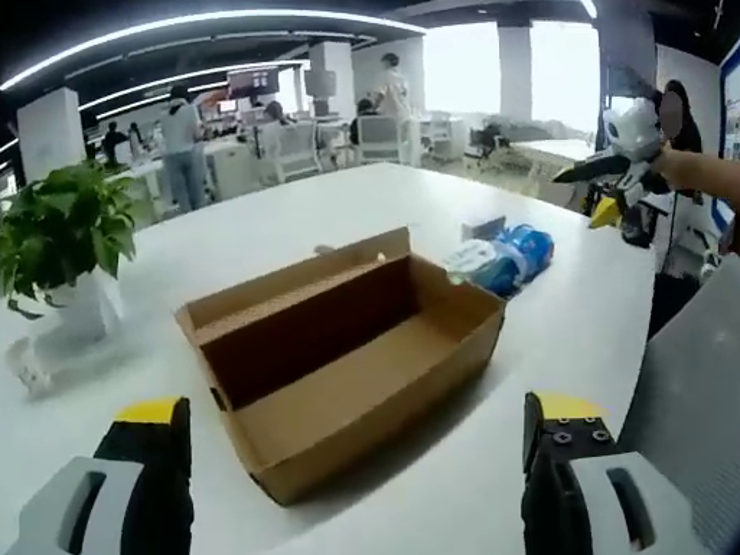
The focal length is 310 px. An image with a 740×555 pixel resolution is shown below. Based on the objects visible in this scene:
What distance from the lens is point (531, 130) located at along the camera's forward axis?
3.85 metres

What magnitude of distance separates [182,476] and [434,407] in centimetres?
26.7

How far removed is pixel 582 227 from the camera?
687mm

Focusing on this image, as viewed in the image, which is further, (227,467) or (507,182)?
(507,182)

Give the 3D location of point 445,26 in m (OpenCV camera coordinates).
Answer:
(1.519, -4.677, 4.181)

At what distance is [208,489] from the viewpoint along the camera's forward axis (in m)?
0.21

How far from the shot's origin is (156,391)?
307 millimetres

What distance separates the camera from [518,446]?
24.9cm

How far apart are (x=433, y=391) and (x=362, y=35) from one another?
7070 mm

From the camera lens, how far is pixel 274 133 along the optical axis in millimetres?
2562

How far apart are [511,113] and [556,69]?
3.878 ft

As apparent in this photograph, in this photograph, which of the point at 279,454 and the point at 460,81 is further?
the point at 460,81

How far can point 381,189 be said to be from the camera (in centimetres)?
96.1

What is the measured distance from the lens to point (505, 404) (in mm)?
296

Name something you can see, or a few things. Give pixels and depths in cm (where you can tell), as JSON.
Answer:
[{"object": "brown cardboard shoe box", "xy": [345, 351], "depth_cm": 37.9}, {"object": "potted plant", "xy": [62, 242]}]

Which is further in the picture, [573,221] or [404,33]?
[404,33]

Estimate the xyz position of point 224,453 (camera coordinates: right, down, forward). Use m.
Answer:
(-0.146, 0.184, 0.251)

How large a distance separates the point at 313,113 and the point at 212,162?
154.3 centimetres
